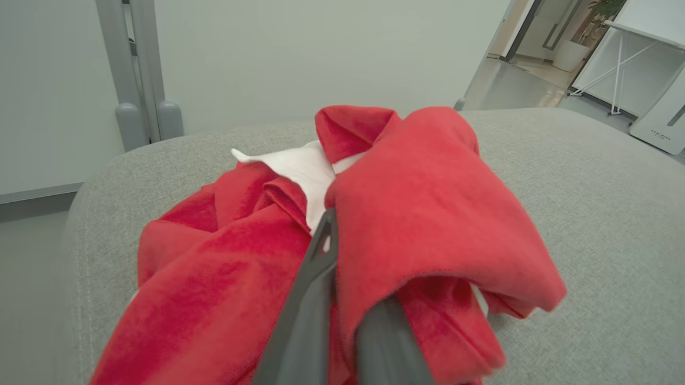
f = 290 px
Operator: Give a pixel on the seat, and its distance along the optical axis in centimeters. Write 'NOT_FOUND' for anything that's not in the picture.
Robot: (603, 218), 30.2 centimetres
